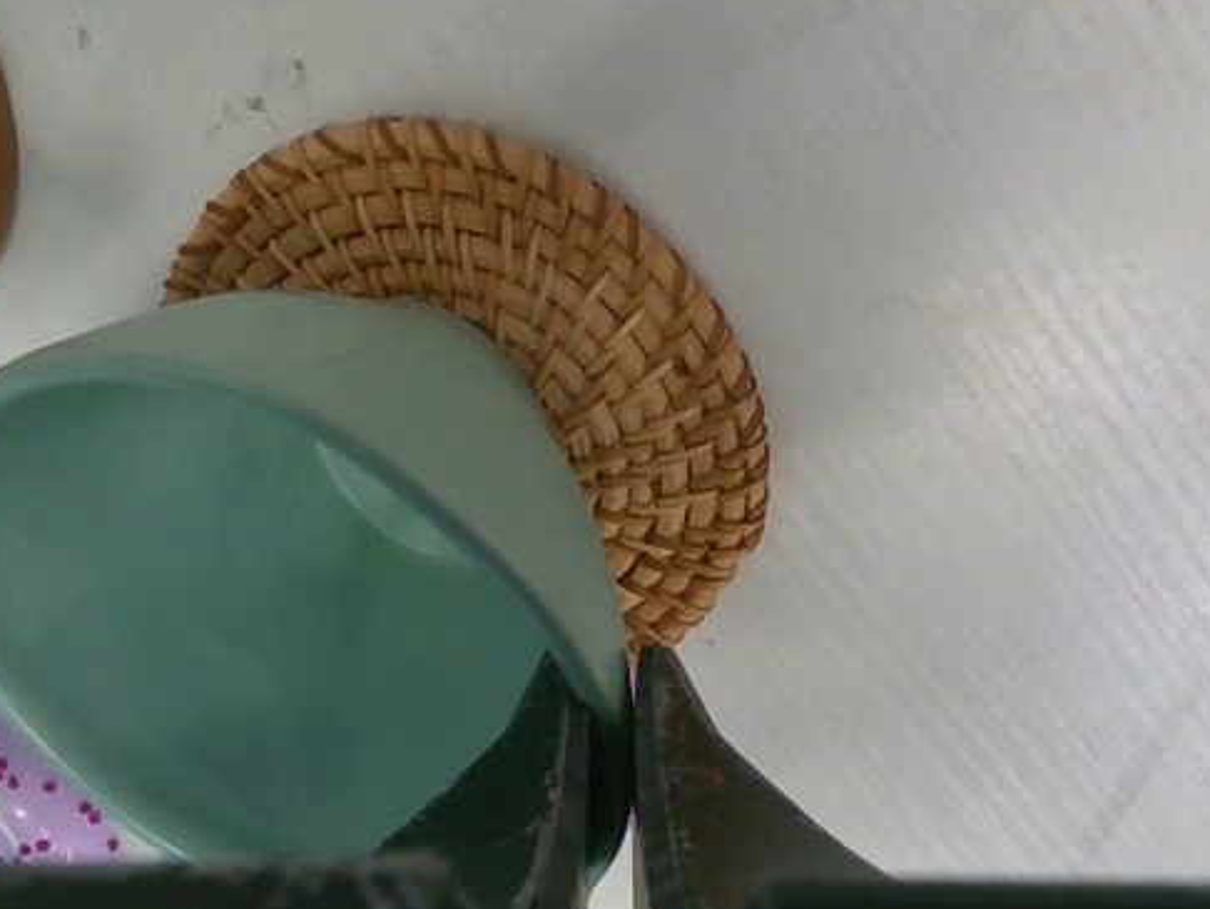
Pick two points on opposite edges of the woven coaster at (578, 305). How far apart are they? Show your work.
Real size ≈ 9.7 cm
Edges: (265, 155), (764, 522)
Size in the image = √((764 - 265)² + (522 - 155)²) = 619 px
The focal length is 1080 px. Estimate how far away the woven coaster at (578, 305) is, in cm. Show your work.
Distance = focal length · real size / size in the image = 1080 · 9.7 / 619 = 16.9 cm
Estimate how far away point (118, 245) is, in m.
0.182
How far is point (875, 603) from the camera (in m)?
0.188
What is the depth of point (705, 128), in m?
0.152
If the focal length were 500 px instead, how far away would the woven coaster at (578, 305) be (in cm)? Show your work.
Distance = focal length · real size / size in the image = 500 · 9.7 / 619 = 7.8 cm
